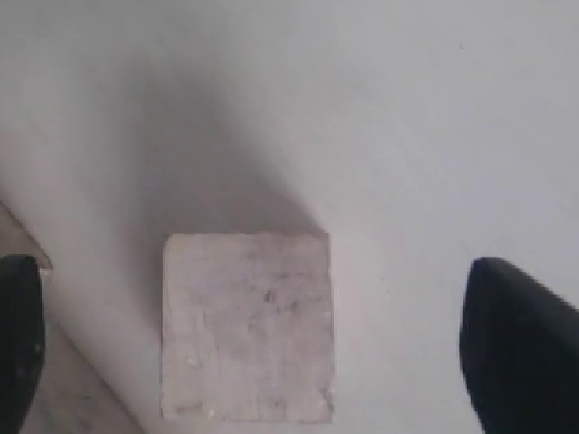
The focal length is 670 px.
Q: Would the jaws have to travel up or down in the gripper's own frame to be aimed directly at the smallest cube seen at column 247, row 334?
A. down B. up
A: A
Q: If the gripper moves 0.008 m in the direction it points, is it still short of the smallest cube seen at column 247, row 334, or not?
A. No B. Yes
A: B
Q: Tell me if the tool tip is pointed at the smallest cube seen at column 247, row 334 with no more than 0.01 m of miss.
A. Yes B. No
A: B
